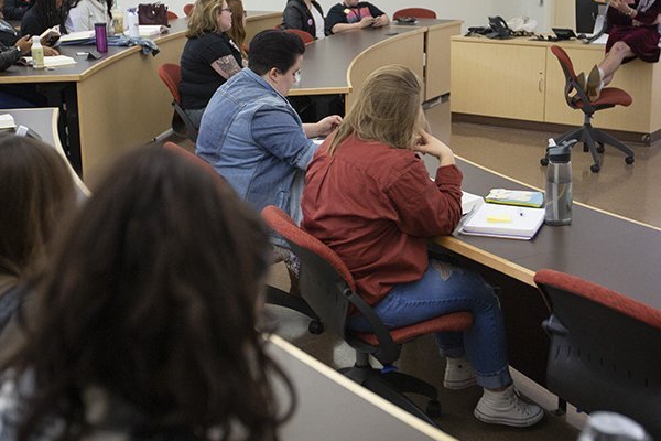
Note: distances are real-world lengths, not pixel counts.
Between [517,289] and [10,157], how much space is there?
2.24 m

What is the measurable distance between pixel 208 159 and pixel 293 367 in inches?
82.9

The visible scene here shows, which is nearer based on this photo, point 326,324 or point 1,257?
point 1,257

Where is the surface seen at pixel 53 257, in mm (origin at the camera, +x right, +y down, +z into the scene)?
(-282, 37, 975)

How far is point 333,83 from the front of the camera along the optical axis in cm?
556

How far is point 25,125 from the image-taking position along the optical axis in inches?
168

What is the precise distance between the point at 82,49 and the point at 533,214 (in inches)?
176

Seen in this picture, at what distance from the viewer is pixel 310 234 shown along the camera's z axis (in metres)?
2.98

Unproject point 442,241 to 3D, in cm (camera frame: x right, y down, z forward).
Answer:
(35, 7, 294)

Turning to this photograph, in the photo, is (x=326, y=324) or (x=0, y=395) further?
(x=326, y=324)

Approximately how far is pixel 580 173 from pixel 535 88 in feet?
4.77

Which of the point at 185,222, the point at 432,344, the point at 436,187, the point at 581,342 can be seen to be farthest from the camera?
the point at 432,344

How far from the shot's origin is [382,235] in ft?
9.54

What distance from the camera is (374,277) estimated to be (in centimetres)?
292

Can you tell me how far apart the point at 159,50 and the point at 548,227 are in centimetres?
498

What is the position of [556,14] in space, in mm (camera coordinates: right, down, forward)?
(2729, -2478, 11139)

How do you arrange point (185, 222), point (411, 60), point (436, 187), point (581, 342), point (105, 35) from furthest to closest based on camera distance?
point (411, 60)
point (105, 35)
point (436, 187)
point (581, 342)
point (185, 222)

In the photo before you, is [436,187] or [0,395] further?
[436,187]

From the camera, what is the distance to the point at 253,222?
101 cm

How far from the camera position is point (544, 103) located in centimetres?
757

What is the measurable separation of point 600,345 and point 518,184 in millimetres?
1208

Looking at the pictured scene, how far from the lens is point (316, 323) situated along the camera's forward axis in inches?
154

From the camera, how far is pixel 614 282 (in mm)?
2485
